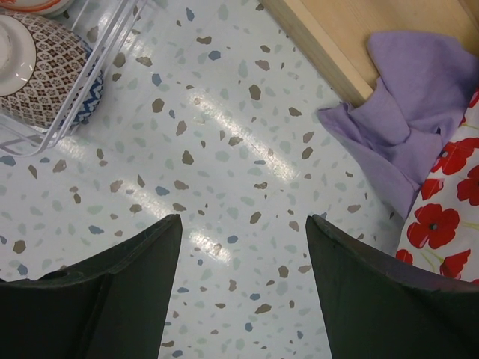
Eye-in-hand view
### If only the right half of the picture were kept, would the part of the purple cloth located at [405, 112] be cropped out?
No

### Taking x to grow rightward, would the offset dx = x_centre - x_object for the purple cloth located at [405, 112] be negative or positive?
Negative

